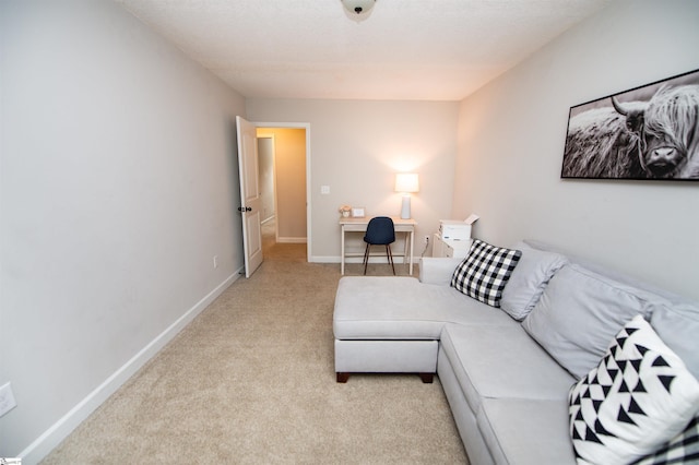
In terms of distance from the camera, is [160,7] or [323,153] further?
[323,153]

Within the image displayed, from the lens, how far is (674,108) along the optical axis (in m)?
1.24

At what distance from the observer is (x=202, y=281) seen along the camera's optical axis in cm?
266

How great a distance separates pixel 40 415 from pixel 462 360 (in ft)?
6.61

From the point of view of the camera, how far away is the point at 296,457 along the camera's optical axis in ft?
4.17

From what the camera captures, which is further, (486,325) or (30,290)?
(486,325)

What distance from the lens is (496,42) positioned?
6.70 feet

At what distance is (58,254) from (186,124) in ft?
4.80

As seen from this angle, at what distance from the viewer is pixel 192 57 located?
2.39 metres

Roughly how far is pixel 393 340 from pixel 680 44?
200cm

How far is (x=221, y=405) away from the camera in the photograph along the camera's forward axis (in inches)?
61.4

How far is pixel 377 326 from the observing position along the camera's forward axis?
166 centimetres

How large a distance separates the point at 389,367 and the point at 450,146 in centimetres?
315

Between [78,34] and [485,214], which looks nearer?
[78,34]

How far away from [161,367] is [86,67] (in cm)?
186

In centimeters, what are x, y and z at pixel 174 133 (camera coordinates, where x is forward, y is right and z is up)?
(220, -141, 80)

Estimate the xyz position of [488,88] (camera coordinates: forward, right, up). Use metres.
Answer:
(2.89, 1.48, 1.52)

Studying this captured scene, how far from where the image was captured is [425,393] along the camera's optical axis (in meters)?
1.66

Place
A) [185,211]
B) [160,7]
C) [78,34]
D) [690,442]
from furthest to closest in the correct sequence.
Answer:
[185,211] → [160,7] → [78,34] → [690,442]

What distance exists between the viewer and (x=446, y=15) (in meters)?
1.73

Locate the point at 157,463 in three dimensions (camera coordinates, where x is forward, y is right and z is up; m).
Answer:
(1.24, -0.87, -1.05)

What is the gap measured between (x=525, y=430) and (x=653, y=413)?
1.19 feet

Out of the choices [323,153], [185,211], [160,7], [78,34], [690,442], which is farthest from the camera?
[323,153]
